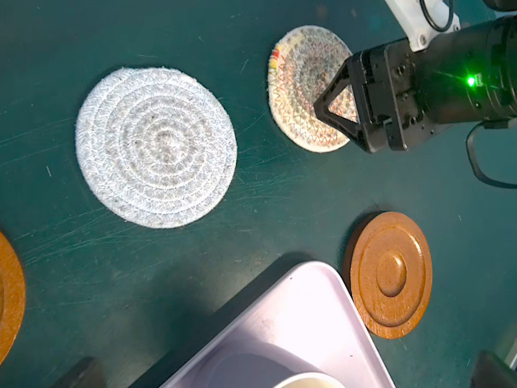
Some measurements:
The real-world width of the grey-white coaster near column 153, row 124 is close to 10.6 centimetres.
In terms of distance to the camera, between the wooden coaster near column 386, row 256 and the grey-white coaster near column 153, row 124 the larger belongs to the wooden coaster.
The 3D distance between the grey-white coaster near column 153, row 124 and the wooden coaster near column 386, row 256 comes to 23.7 centimetres.
